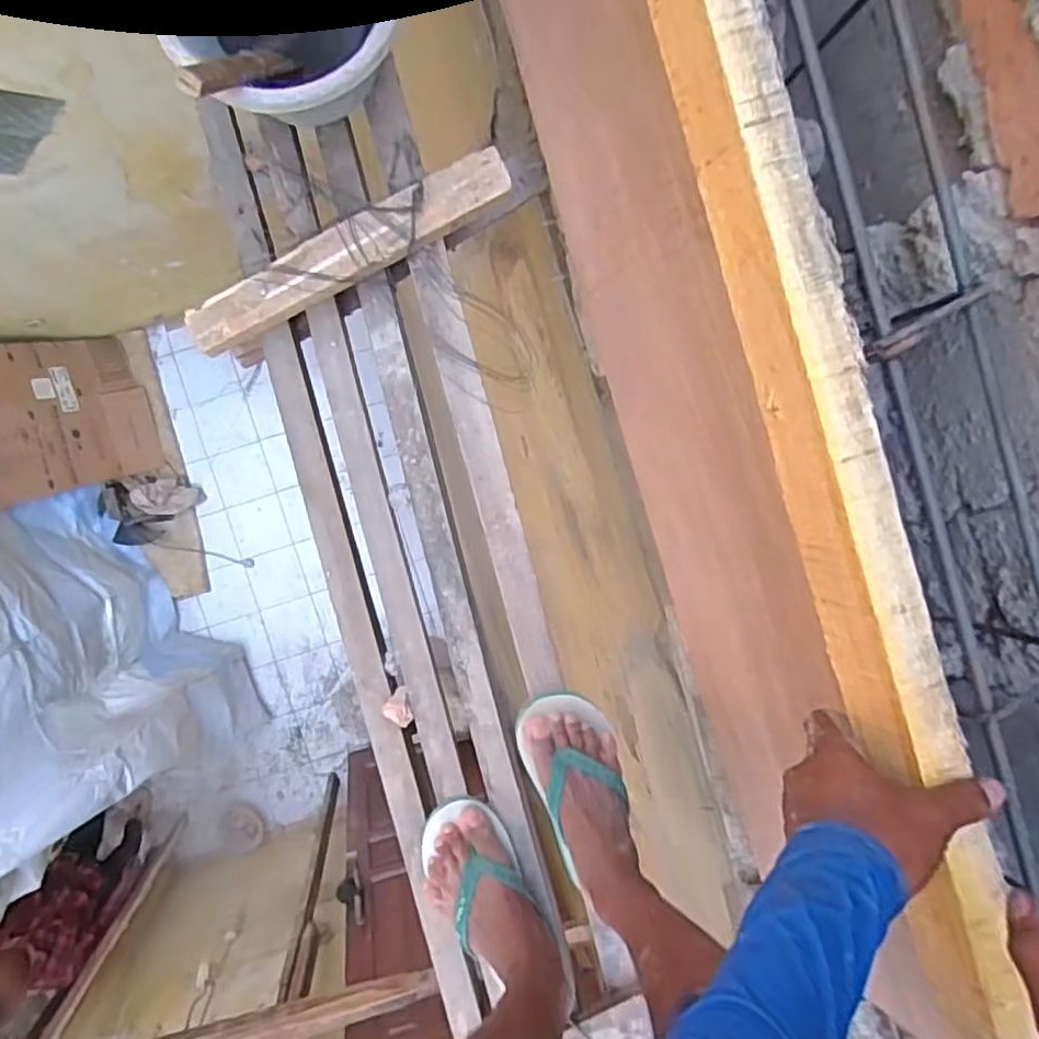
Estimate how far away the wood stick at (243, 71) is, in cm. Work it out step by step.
Endpoints: (179, 87), (287, 58)
Actual size: about 11.0 cm
Size in pixels = sqrt((287 - 179)^2 + (87 - 58)^2) = 112 px
Focal length: about 720 px
Depth = focal length * actual size / size in pixels = 720 * 11.0 / 112 = 70.7 cm
